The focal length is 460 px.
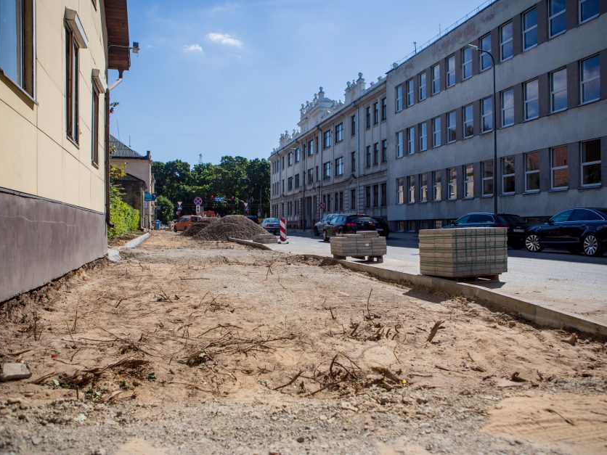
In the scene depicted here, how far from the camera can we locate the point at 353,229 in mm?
24000

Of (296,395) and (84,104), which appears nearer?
(296,395)

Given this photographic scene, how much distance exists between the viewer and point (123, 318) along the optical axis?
5.30m

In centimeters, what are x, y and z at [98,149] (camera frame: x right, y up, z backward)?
(-506, 193, -1152)

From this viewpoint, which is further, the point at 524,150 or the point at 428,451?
the point at 524,150

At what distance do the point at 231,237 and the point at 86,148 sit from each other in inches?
722

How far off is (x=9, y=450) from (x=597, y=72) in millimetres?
24487

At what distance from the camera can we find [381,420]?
2900 millimetres

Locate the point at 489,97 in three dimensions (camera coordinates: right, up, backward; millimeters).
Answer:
(10870, 7612, -27068)

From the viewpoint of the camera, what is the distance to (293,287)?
801cm

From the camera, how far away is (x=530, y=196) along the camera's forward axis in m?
23.9

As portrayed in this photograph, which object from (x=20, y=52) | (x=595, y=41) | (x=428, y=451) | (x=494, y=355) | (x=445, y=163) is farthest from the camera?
(x=445, y=163)

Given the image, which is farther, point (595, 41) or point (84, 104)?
point (595, 41)

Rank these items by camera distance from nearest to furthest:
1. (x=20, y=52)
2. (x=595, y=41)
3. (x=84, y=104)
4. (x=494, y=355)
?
(x=494, y=355)
(x=20, y=52)
(x=84, y=104)
(x=595, y=41)

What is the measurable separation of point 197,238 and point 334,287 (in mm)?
21721

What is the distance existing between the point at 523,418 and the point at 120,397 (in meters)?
2.64

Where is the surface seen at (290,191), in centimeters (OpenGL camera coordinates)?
(-180, 506, -6609)

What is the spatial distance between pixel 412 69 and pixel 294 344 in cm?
3365

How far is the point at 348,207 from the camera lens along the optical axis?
151 feet

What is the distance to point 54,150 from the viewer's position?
6.76 metres

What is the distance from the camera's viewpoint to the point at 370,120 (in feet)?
137

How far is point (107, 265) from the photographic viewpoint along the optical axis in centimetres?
1050

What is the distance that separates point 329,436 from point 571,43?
79.9ft
